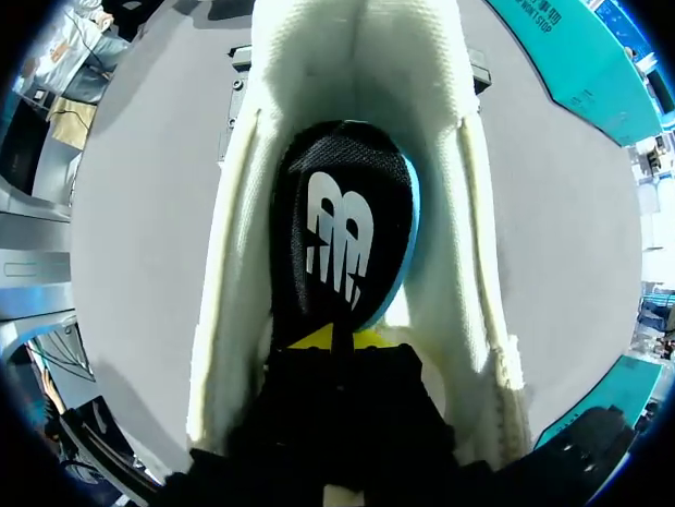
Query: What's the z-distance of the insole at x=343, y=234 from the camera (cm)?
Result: 9.2 centimetres from the camera.
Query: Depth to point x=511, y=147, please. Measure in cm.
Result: Roughly 13.3 centimetres from the viewpoint.
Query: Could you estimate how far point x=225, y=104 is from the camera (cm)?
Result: 13.7 centimetres, roughly.
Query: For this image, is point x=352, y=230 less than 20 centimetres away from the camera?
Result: yes
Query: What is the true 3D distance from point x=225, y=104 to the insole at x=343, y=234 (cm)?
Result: Around 14.8 centimetres, point to point.
